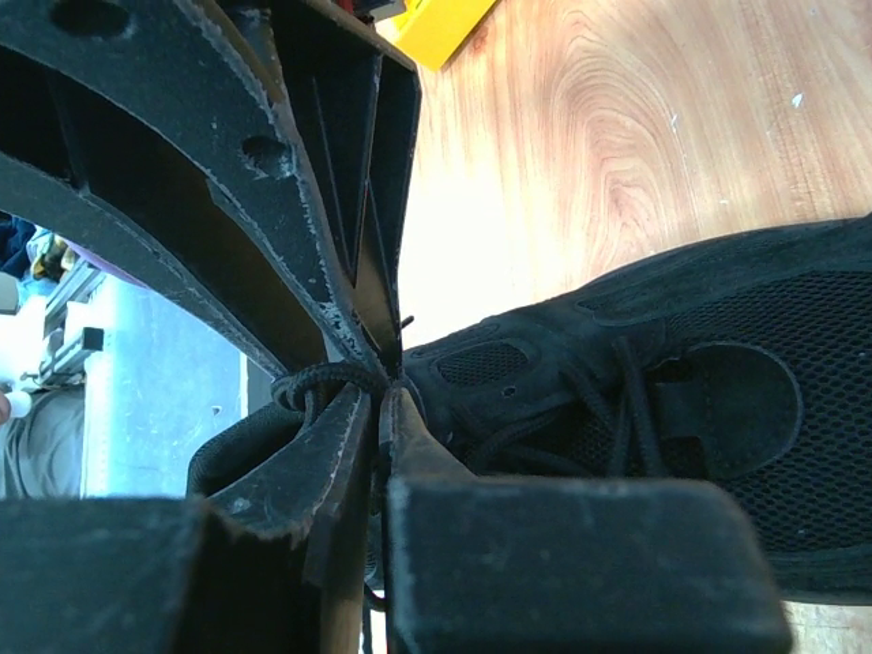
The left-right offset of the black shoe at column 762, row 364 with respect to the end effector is 81 millimetres to the right.
